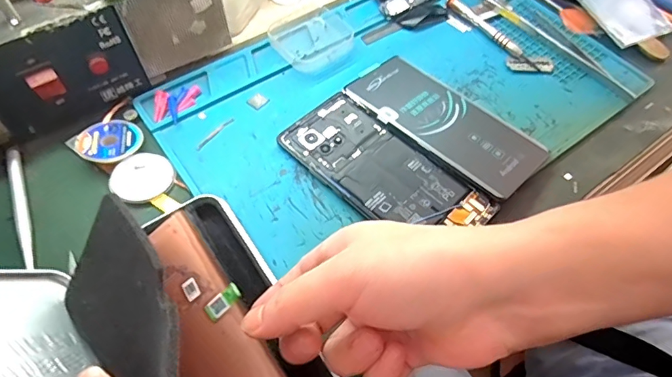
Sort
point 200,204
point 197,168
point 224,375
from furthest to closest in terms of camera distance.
point 197,168, point 200,204, point 224,375

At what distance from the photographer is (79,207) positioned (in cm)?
35.2

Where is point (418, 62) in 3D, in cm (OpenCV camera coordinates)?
(7.5, -11.2, 41.5)

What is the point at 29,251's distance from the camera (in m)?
0.326

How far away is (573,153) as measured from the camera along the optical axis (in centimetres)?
35.5

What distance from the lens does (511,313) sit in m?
0.183

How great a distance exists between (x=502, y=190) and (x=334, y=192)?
122 mm

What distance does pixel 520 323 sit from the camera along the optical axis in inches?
7.24

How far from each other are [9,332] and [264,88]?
24.5 centimetres

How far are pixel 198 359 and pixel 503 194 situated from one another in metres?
0.225

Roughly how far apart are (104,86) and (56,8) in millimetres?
63

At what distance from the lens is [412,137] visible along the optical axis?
0.358 metres

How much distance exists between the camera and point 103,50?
357 mm

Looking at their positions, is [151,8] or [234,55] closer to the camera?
[151,8]

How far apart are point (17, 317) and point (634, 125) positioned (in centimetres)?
45.4

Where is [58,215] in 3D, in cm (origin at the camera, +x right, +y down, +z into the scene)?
(-19.6, 1.9, 34.6)

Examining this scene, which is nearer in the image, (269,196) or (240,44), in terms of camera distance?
(269,196)

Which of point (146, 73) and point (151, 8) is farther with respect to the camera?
point (146, 73)

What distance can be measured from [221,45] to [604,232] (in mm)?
349

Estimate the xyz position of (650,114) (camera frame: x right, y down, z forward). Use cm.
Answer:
(26.4, -6.2, 37.4)

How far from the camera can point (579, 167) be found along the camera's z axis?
348mm

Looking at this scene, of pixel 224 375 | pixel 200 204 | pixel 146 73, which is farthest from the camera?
pixel 146 73

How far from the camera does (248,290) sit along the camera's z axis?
0.993ft
